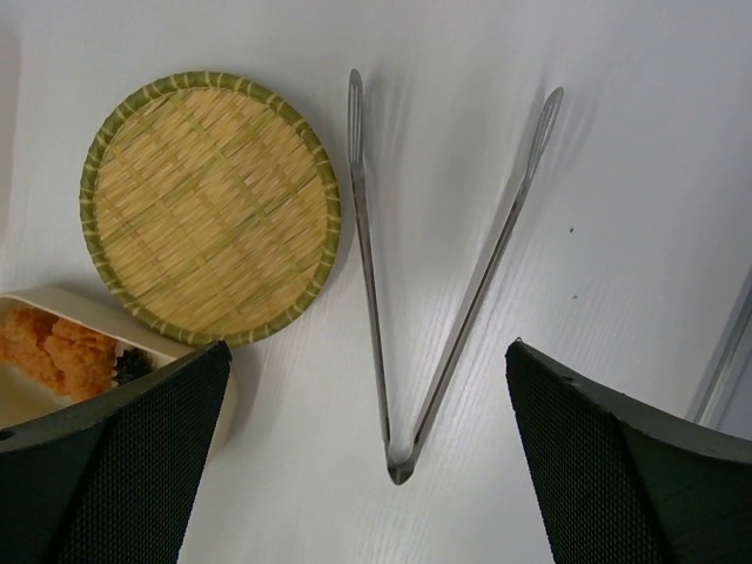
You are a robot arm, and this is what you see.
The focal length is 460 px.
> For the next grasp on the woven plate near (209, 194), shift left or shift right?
left
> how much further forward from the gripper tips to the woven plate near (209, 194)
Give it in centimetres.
16.7
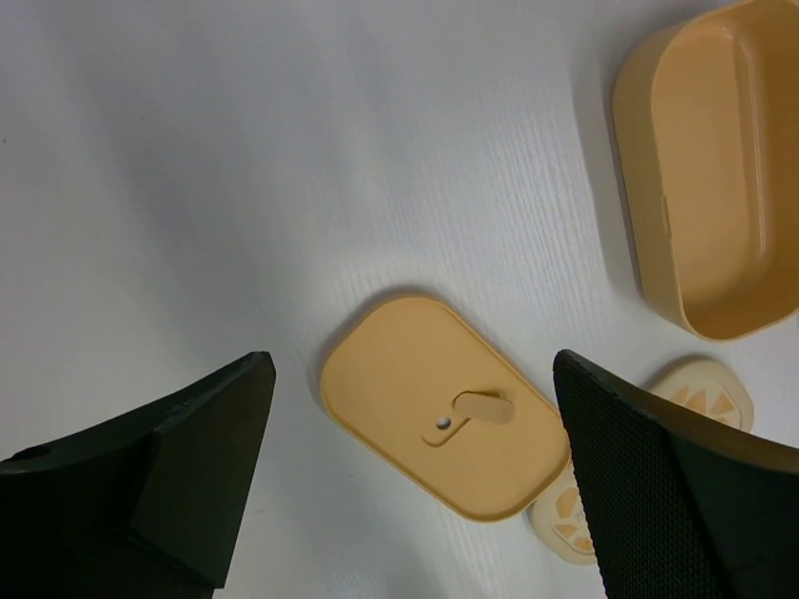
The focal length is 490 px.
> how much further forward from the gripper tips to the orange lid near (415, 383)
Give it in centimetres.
7.8
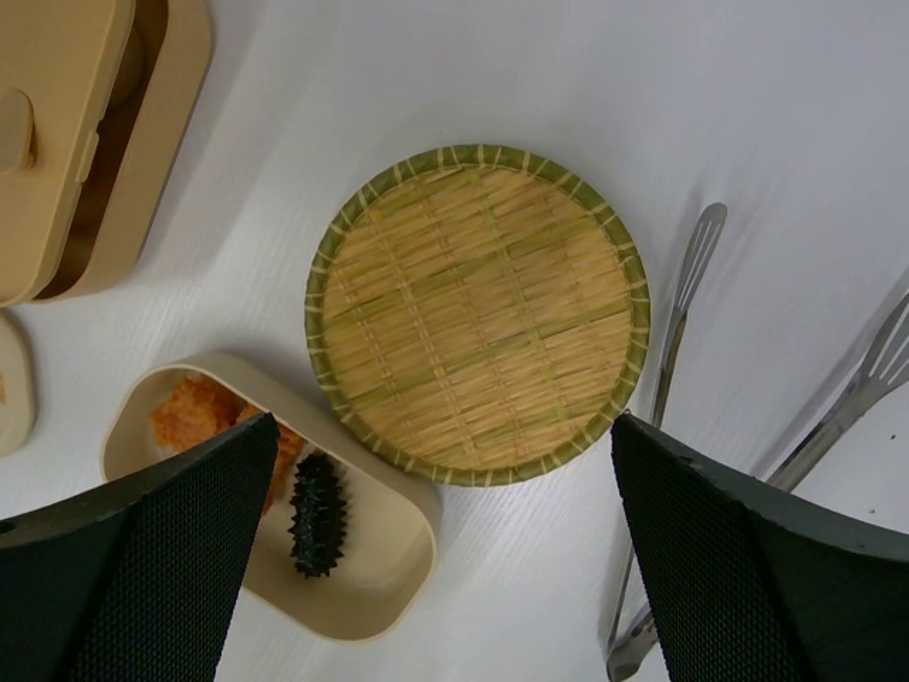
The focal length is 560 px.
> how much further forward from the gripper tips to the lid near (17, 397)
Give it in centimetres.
11.1
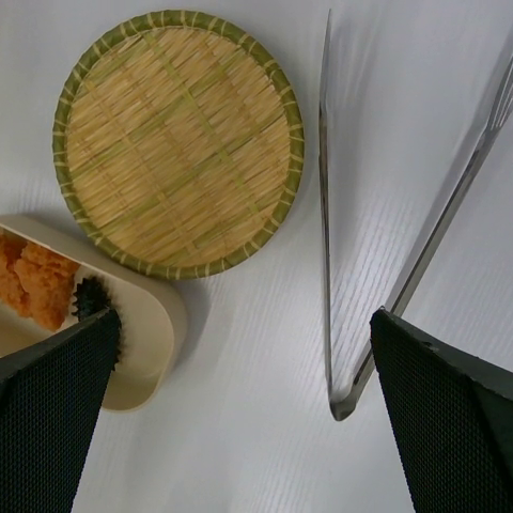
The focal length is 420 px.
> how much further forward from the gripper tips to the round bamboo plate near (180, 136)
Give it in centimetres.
17.7
